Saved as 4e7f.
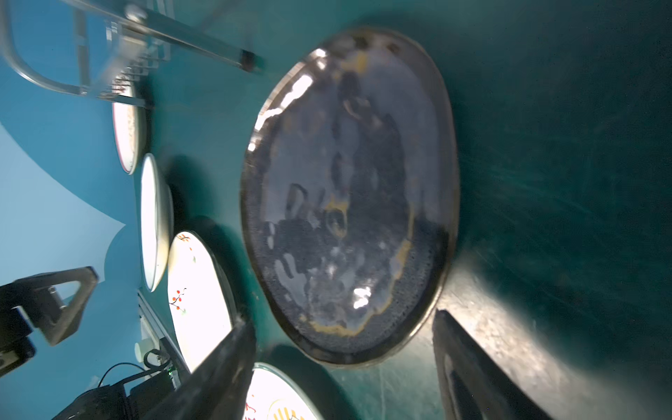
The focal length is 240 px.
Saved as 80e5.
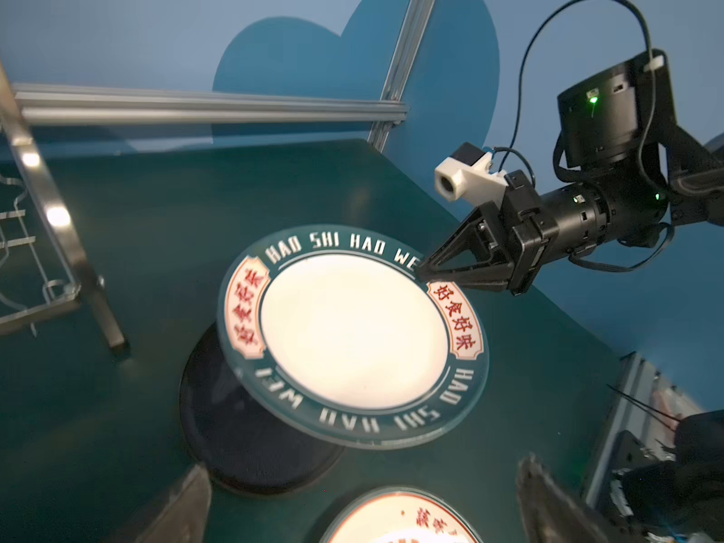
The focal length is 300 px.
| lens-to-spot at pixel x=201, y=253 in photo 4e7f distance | 11.4 inches |
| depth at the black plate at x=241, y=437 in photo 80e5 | 10.1 inches |
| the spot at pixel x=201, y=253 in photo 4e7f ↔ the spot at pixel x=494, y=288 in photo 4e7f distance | 12.0 inches |
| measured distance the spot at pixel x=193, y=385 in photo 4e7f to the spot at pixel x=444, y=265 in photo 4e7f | 3.8 inches |
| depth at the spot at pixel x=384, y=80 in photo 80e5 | 29.9 inches |
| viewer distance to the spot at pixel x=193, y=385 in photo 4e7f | 2.4 inches |
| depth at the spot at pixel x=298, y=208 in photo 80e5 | 20.3 inches |
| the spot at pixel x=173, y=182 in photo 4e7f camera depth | 14.8 inches |
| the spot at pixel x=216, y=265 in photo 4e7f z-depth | 9.8 inches |
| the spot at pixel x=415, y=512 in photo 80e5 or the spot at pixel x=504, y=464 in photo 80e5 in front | the spot at pixel x=415, y=512 in photo 80e5 |
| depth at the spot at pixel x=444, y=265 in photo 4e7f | 4.0 inches |
